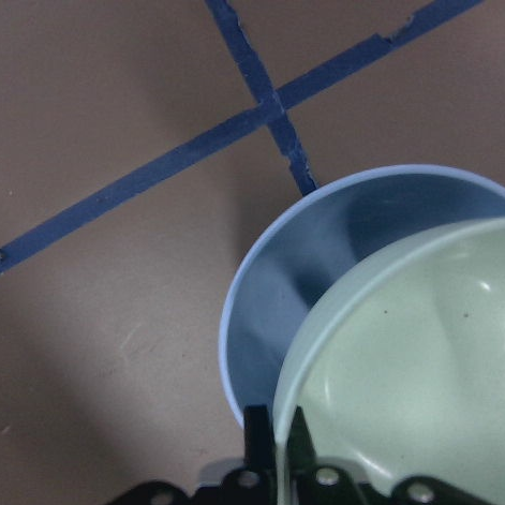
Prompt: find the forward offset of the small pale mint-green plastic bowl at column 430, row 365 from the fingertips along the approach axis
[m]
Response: 0.034m

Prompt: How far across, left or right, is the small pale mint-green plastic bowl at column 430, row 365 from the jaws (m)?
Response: 0.063m right

